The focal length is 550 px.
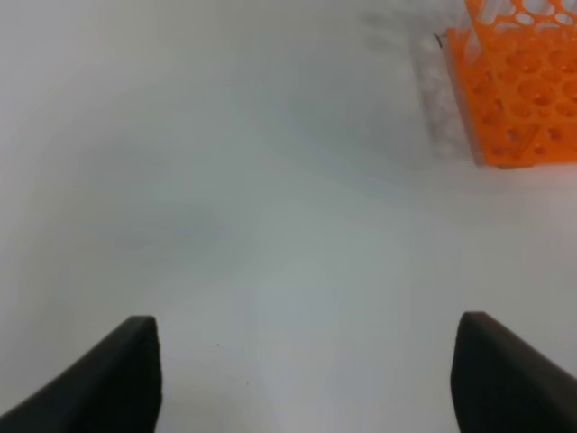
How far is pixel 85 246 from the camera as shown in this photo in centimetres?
39.6

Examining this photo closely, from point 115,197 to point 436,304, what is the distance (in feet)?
0.82

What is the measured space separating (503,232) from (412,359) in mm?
130

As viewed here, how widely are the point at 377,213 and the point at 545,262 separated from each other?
0.419 ft

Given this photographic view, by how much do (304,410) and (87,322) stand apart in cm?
15.4

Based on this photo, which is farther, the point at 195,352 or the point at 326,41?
the point at 326,41

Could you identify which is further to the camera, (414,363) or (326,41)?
(326,41)

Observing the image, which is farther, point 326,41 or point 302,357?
point 326,41

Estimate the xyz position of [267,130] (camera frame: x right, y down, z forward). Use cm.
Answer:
(-2.2, -7.5, 46.1)

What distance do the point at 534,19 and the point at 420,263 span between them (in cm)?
22.3

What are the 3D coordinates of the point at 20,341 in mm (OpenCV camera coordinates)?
(-176, 78, 355)

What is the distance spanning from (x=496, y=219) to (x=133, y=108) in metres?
0.31

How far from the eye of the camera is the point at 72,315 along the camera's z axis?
36.7cm

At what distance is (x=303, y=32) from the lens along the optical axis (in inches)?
20.78

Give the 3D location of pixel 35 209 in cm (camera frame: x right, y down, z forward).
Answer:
(-19.3, -0.8, 41.3)

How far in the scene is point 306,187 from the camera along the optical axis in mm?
431

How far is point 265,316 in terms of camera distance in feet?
1.22

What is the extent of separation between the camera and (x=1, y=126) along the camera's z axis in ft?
1.50

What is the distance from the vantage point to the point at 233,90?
48.4 cm

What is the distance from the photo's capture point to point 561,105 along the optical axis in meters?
0.41

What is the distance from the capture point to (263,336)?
363 mm
